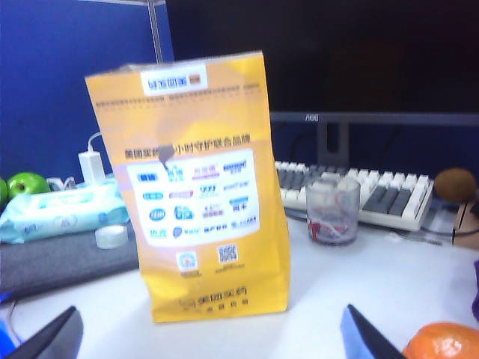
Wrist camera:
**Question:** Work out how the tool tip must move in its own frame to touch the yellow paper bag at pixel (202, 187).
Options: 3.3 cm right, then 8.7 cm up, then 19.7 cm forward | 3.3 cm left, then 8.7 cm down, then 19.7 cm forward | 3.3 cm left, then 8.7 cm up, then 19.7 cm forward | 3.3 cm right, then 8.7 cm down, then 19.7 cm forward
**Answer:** 3.3 cm left, then 8.7 cm down, then 19.7 cm forward

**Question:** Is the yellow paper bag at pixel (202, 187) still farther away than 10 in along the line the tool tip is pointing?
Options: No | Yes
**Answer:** No

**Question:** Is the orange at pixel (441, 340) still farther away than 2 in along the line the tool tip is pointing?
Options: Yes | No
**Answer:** Yes

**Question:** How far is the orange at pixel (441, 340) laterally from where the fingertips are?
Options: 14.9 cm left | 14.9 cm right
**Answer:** 14.9 cm right

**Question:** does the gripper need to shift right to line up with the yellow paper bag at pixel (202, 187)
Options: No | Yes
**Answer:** No

